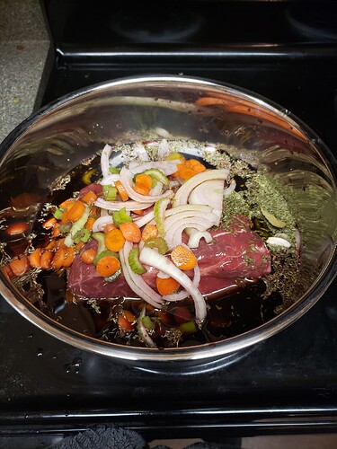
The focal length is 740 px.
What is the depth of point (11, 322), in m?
0.604
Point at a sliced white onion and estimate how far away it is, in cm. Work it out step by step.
Position in the image: (176, 276)
Edges: (145, 246), (206, 314)
Size in the image = sqrt((206 - 145)^2 + (314 - 246)^2) = 91 px
True size ≈ 7.4 cm
Depth = focal length * true size / size in the image = 740 * 7.4 / 91 = 60.2 cm
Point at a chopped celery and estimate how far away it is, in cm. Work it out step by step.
Position in the image: (77, 226)
Edges: (66, 245), (90, 207)
Size in the image = sqrt((90 - 66)^2 + (245 - 207)^2) = 45 px
True size ≈ 3.9 cm
Depth = focal length * true size / size in the image = 740 * 3.9 / 45 = 64.1 cm
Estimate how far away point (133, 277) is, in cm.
60.1
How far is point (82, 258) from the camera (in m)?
0.614
